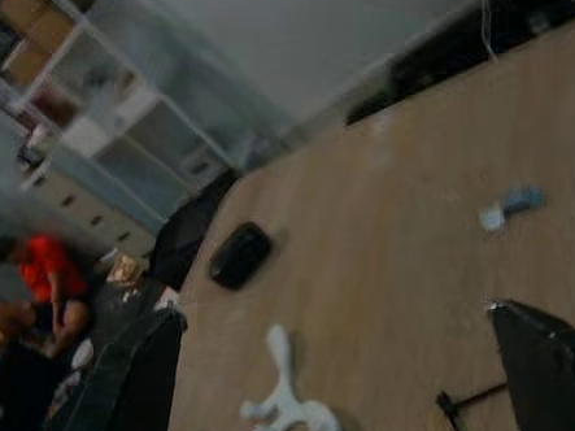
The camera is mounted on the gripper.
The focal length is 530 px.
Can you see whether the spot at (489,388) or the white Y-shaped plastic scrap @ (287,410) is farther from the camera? the white Y-shaped plastic scrap @ (287,410)
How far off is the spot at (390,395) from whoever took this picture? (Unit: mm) 272 millimeters
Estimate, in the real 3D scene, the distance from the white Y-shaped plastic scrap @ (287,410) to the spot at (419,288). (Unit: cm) 10.7 centimeters
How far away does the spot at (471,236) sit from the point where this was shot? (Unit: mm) 298 millimeters
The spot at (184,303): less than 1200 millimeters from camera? yes
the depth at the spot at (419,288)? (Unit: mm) 304 millimeters
